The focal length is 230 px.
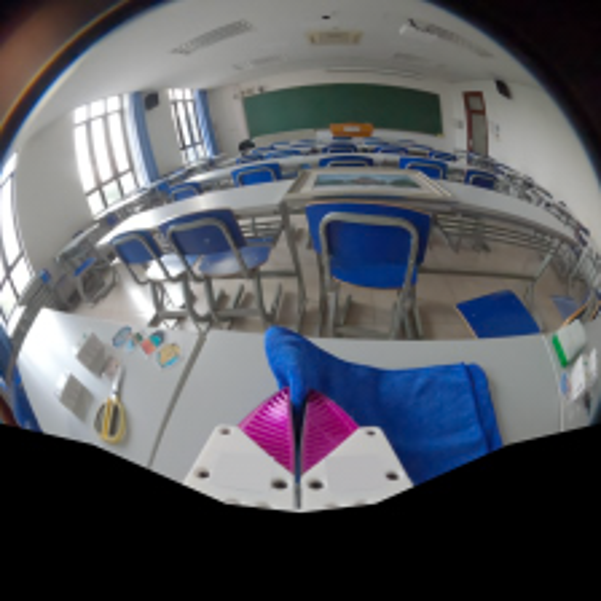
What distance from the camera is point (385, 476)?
62 millimetres

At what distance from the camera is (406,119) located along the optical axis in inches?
177.14

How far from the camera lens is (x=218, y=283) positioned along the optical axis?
1.830 metres

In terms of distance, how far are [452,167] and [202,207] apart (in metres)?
1.860

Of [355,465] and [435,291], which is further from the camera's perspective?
[435,291]

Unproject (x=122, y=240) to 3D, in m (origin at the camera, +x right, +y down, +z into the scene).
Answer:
(-0.913, -0.304, 0.906)

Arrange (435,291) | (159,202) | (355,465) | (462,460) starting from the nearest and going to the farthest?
(355,465) → (462,460) → (435,291) → (159,202)

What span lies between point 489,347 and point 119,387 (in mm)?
595

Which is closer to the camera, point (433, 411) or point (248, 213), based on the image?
point (433, 411)

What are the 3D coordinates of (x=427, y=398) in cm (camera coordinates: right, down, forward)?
(13.6, 10.6, 20.8)

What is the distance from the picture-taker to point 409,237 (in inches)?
24.28

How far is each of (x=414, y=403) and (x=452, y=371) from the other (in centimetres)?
6.7

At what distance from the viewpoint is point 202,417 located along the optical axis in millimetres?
248

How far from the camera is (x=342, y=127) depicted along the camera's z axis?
416.3 centimetres

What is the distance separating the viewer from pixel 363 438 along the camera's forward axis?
3.42 inches

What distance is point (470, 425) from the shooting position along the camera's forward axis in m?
0.168

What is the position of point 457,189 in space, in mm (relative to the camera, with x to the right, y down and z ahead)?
(738, -521, 826)

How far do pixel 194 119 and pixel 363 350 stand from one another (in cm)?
706.2

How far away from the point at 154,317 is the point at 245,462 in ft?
6.229

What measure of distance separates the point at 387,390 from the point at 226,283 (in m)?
1.749

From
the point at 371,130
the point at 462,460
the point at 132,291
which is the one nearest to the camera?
the point at 462,460

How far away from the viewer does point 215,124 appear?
4.979 meters

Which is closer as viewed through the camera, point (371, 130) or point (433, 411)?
point (433, 411)
